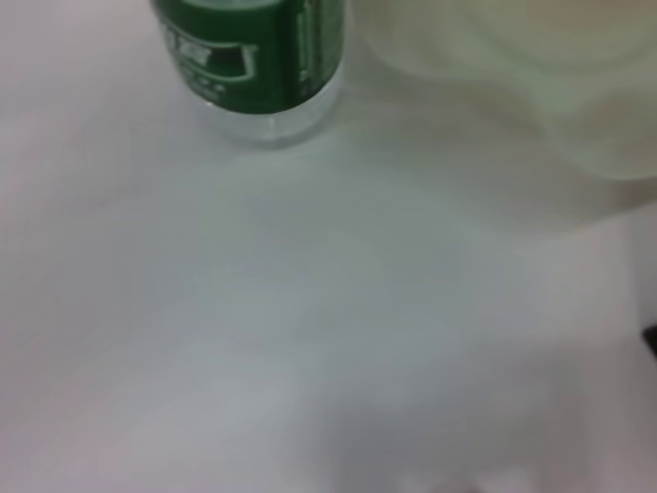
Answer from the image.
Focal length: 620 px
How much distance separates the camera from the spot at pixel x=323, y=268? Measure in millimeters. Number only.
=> 221
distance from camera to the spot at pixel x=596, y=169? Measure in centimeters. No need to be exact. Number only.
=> 23
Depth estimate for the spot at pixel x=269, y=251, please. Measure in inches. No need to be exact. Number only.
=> 9
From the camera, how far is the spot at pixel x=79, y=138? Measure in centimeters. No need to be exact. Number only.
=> 23
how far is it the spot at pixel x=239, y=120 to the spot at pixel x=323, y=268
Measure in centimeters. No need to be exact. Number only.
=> 6
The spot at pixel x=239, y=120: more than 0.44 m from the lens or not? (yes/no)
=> no
